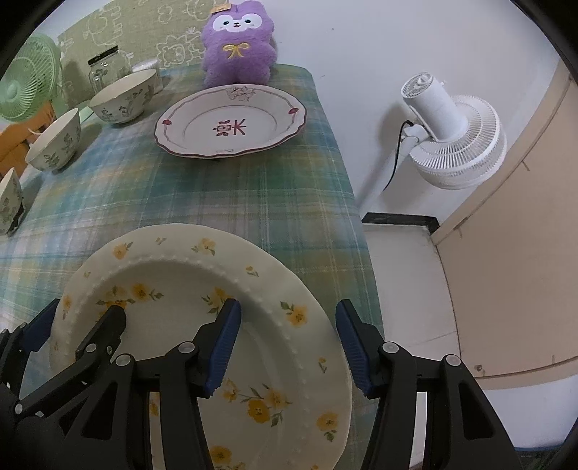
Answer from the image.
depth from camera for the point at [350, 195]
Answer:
about 20.9 centimeters
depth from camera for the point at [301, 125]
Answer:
about 20.5 centimeters
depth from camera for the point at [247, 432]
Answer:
about 10.0 centimeters
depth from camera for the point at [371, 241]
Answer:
about 103.7 centimeters
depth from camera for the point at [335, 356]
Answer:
about 10.2 centimeters
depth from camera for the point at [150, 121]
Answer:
about 25.3 centimeters
